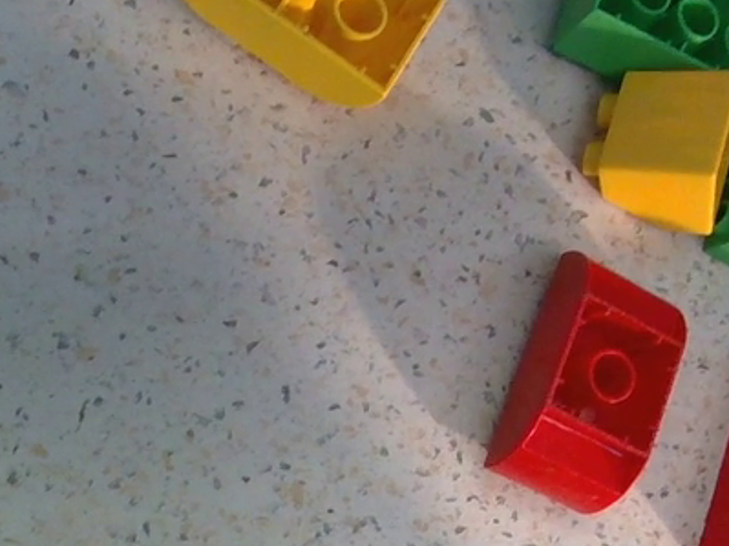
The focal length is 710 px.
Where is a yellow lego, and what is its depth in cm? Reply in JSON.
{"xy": [662, 157], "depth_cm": 18.4}
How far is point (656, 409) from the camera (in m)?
0.175
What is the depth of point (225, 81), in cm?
18.0
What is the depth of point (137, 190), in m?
0.172
